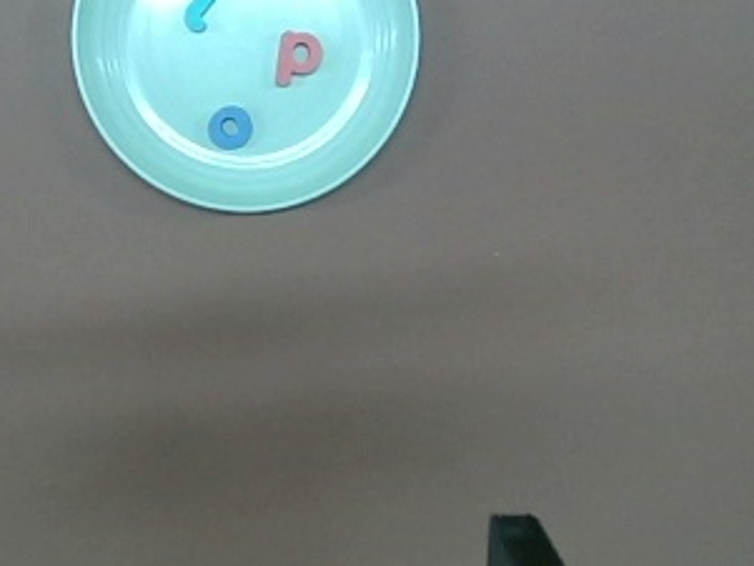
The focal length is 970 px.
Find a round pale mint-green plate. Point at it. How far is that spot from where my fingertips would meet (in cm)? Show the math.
Where the fingertips would meet: pixel (205, 535), depth ~ 16.4 cm
Round pale mint-green plate: pixel (244, 6), depth ~ 56.9 cm
Forward = object depth - fingertip depth = 56.9 - 16.4 = 40.5 cm
Right of the fingertips ~ -0.2 cm
Down from the fingertips ~ -15.7 cm
Distance = sqrt(forward**2 + right**2 + down**2) = sqrt(40.5**2 + (-0.2)**2 + (-15.7)**2) = 43.4 cm
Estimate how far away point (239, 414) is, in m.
0.596
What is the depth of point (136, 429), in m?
0.595
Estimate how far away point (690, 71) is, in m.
0.586
